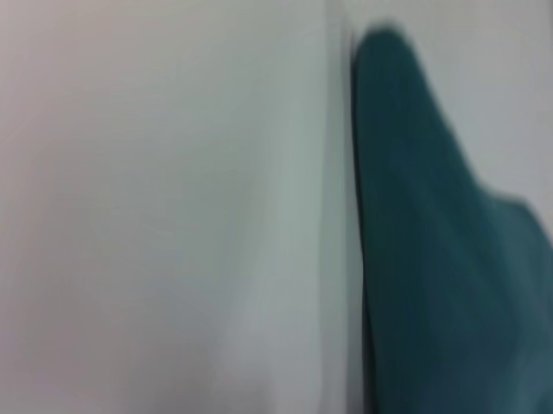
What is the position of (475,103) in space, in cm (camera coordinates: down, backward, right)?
(-9.1, -45.0, 17.4)

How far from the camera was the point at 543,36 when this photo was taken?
83.0 centimetres

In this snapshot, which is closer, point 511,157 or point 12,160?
point 12,160

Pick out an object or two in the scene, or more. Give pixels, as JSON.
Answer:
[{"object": "blue shirt", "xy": [441, 260]}]

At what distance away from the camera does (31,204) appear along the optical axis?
0.126 metres

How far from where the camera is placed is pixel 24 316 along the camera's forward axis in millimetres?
121

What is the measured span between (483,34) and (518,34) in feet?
0.609

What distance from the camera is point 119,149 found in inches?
5.84

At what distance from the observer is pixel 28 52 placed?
5.19 inches

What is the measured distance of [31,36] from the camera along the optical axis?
0.437 feet

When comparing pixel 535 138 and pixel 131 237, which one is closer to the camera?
pixel 131 237

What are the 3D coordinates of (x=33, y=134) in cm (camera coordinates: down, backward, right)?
(-1.9, -12.9, -5.8)

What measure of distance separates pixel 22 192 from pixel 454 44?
0.392 metres

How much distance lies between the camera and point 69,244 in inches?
5.20

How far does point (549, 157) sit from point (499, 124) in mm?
248

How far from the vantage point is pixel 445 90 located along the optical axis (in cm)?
38.7

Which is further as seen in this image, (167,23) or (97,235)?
(167,23)

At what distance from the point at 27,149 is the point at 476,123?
39.3 centimetres
